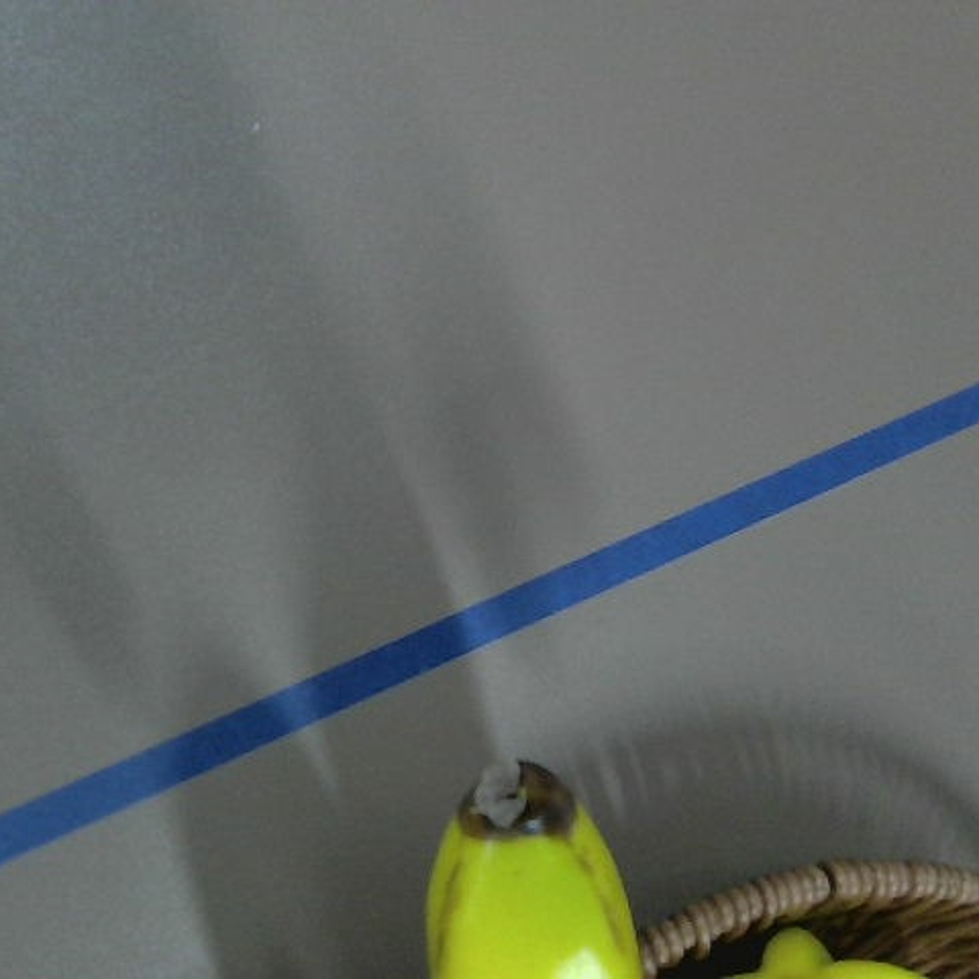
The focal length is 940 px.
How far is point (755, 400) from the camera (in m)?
0.240
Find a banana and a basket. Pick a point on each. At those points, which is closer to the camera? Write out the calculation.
Banana: at (527, 902), depth ≈ 13.8 cm
Basket: at (947, 922), depth ≈ 21.0 cm
Comparison: 13.8 < 21.0
Closer to the camera: banana
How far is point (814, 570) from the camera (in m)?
0.245
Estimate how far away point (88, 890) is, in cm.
20.4
